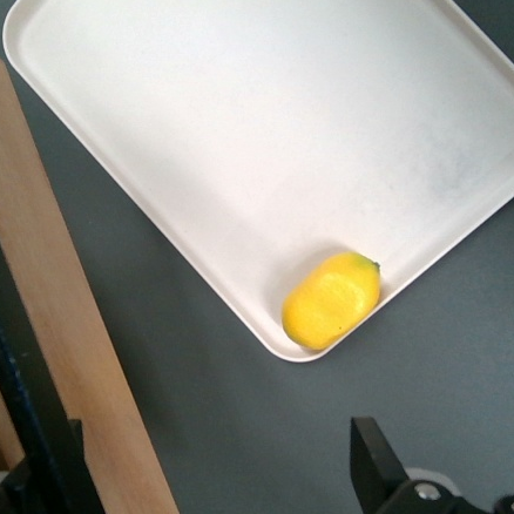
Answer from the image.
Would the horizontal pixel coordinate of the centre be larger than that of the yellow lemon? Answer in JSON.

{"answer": "no"}

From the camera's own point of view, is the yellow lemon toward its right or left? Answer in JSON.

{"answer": "right"}

